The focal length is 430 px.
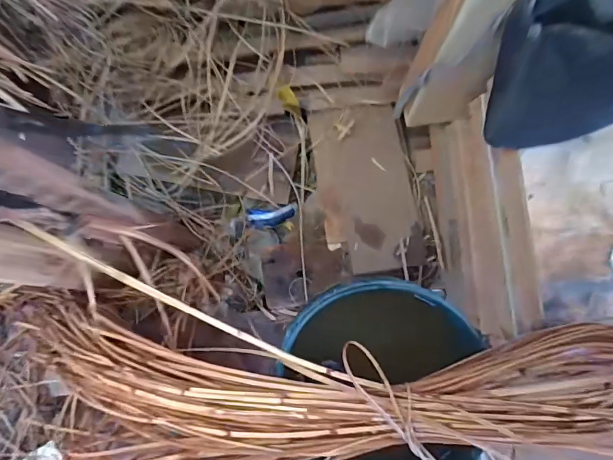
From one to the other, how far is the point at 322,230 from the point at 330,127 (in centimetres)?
23.0

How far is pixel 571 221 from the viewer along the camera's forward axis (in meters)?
0.590

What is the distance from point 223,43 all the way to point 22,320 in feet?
2.686

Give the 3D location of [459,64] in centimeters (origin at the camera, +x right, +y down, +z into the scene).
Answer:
(21.3, -22.8, 59.2)

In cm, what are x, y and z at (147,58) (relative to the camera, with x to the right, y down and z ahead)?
(-32.8, -35.3, 88.9)

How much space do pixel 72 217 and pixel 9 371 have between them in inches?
27.95

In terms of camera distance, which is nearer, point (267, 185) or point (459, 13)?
point (459, 13)

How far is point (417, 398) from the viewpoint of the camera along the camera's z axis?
517 millimetres

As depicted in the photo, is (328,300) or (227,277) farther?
(227,277)

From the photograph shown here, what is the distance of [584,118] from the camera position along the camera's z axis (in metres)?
0.519

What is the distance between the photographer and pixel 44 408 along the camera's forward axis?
1063 mm

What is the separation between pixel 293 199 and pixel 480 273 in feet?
1.454

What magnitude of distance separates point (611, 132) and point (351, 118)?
1.568ft

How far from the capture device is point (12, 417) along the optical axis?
41.52 inches

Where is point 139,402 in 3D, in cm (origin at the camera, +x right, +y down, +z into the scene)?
(-24.9, 25.9, 64.2)

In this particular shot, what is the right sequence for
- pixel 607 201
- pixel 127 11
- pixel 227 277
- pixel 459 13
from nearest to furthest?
pixel 459 13 → pixel 607 201 → pixel 127 11 → pixel 227 277

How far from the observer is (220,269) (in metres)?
1.040

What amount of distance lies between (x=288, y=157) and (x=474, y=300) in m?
0.507

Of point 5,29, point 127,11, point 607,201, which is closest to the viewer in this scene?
point 607,201

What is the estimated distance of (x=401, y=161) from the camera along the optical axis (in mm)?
930

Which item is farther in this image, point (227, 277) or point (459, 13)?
point (227, 277)

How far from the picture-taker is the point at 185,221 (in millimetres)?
1032

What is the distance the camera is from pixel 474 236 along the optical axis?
77.0 cm
